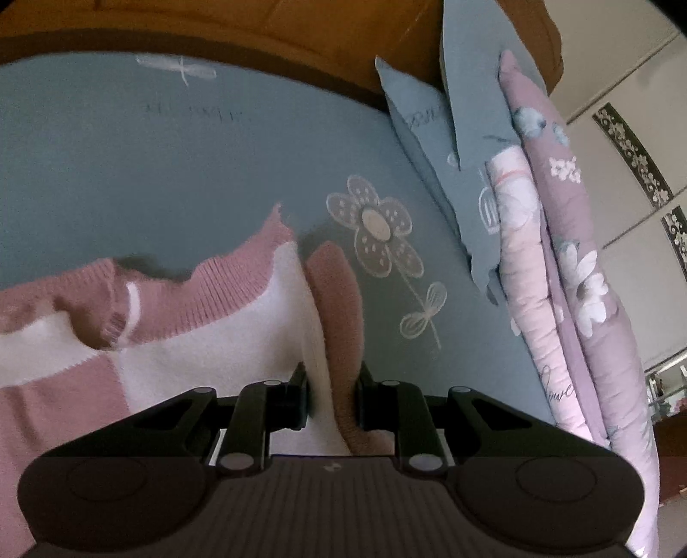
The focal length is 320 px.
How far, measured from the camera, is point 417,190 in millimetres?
493

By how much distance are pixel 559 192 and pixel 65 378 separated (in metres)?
0.624

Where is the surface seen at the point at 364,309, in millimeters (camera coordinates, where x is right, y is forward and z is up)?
(29, 305, -12)

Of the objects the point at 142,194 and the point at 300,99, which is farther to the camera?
the point at 300,99

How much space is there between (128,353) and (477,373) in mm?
374

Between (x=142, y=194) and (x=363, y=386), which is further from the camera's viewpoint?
(x=142, y=194)

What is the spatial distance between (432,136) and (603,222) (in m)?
1.673

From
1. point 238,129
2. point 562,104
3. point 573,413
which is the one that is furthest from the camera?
point 562,104

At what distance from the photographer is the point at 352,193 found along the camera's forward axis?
1.260 feet

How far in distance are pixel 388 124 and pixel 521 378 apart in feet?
1.754

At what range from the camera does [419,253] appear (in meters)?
0.409

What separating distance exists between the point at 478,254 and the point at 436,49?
42.9cm

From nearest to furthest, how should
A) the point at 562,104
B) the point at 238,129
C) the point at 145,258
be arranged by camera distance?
the point at 145,258, the point at 238,129, the point at 562,104

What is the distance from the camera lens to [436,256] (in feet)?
1.425

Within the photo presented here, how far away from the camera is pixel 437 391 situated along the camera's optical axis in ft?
1.029

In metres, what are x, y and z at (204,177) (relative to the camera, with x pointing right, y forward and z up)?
(-0.119, 0.264, 0.111)

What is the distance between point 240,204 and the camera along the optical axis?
276mm

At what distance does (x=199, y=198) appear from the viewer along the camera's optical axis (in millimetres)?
252

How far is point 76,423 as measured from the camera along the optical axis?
0.121m

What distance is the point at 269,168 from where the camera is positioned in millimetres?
319

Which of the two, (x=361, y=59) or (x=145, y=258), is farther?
(x=361, y=59)

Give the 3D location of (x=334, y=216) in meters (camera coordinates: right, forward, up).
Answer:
(0.001, 0.344, 0.089)

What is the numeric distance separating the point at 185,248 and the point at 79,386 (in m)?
0.132
